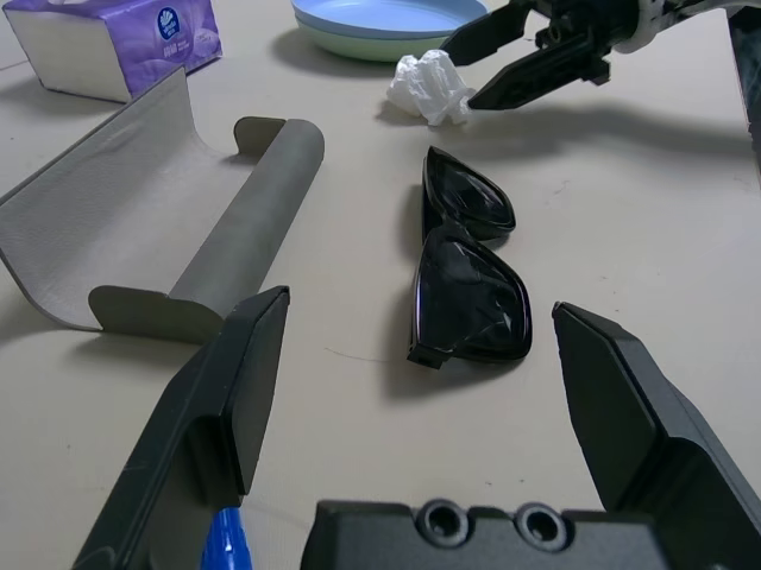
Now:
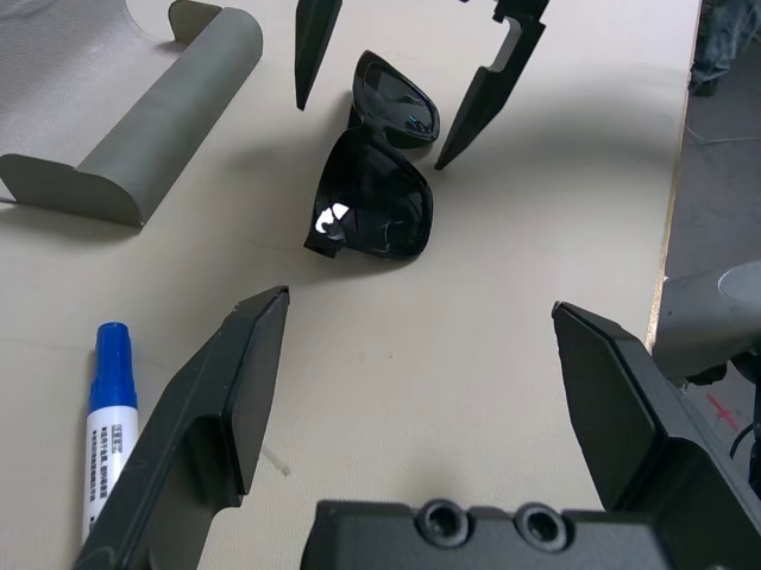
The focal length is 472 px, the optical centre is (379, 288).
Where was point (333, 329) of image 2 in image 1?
[449, 451]
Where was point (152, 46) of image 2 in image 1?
[218, 161]
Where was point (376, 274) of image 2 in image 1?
[482, 382]
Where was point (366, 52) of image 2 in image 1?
[432, 148]
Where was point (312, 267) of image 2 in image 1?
[415, 379]
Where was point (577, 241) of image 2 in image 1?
[685, 325]
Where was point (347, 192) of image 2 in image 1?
[443, 295]
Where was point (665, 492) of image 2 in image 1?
on the gripper
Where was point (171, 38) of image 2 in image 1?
[235, 152]
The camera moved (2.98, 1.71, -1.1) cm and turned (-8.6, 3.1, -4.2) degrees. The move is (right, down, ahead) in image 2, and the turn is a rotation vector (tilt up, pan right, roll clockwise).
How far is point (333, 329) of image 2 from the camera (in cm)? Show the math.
Same point in image 1: (449, 451)
Lens distortion: small
With the camera's turn undone = (449, 451) rotated by (8.6, -3.1, 4.2) degrees = (412, 378)
Shift in x = 412 - 333 = 79 px
Pixels from centre = 412 - 379 = 33 px
Depth = (focal length * move right - pixels from centre * move ahead) / shift = (472 * 2.98 - 33 * (-1.1)) / 79 = (1406.56 - (-36.3)) / 79 = 1442.86 / 79 = 18.3 cm
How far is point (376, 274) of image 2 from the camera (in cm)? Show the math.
Same point in image 1: (482, 382)
Lens distortion: small
With the camera's turn undone = (482, 382) rotated by (8.6, -3.1, 4.2) degrees = (449, 316)
Shift in x = 449 - 376 = 73 px
Pixels from centre = 449 - 379 = 70 px
Depth = (focal length * move right - pixels from centre * move ahead) / shift = (472 * 2.98 - 70 * (-1.1)) / 73 = (1406.56 - (-77)) / 73 = 1483.56 / 73 = 20.3 cm
